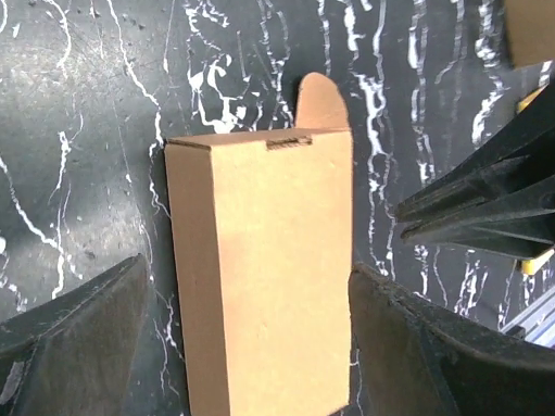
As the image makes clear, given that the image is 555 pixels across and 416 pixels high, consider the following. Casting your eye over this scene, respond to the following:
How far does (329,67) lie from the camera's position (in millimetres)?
295

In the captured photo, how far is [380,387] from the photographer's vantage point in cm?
11.3

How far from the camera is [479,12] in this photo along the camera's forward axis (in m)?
0.393

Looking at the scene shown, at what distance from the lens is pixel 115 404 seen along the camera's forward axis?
0.377ft

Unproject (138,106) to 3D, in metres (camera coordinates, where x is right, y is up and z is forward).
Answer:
(-0.073, 0.053, 0.219)

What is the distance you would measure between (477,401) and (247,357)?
17.3cm

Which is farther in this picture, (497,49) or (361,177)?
(497,49)

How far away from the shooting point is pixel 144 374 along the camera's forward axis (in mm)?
247

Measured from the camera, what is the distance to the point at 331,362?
10.54 inches

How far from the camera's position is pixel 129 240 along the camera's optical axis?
228 millimetres

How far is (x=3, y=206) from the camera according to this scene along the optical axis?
0.615 feet

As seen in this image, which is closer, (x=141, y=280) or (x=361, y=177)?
(x=141, y=280)

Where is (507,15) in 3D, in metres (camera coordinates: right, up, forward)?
(0.217, 0.182, 0.417)

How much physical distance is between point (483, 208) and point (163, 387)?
21.3 cm

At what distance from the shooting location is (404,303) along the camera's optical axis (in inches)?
4.04

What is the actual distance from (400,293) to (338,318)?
16.2cm

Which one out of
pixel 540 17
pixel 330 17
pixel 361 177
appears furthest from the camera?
pixel 540 17

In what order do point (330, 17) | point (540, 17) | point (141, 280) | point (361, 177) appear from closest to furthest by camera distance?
1. point (141, 280)
2. point (330, 17)
3. point (361, 177)
4. point (540, 17)

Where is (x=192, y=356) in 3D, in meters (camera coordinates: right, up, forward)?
(-0.051, -0.089, 0.250)

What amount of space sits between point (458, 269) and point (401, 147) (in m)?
0.172

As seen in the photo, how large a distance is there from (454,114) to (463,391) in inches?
14.53

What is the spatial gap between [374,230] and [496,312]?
0.277 m

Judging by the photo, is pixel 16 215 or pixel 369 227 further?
pixel 369 227
